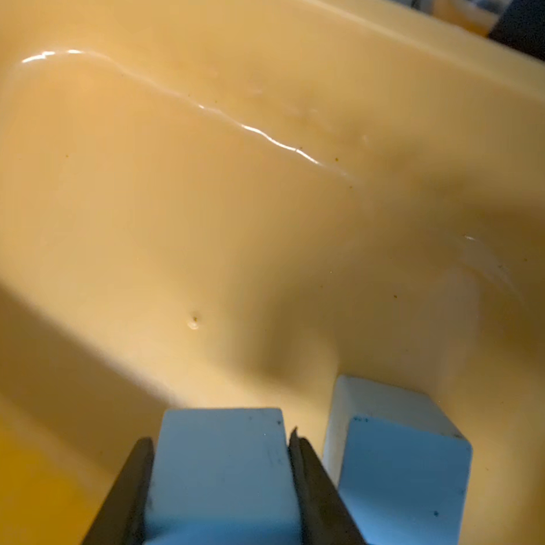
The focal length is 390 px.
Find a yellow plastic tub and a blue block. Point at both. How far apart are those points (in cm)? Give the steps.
Yellow plastic tub: at (104, 175), depth ~ 14.4 cm
Blue block: at (224, 532), depth ~ 6.4 cm
Difference across the image ~ 7.9 cm
Depth difference = 14.4 - 6.4 = 8.0 cm
Total distance = sqrt(difference across the image**2 + depth difference**2) = sqrt(7.9**2 + 8.0**2) = 11.2 cm
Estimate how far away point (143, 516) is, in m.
0.07
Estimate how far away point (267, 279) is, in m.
0.13
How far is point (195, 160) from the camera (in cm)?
13.7
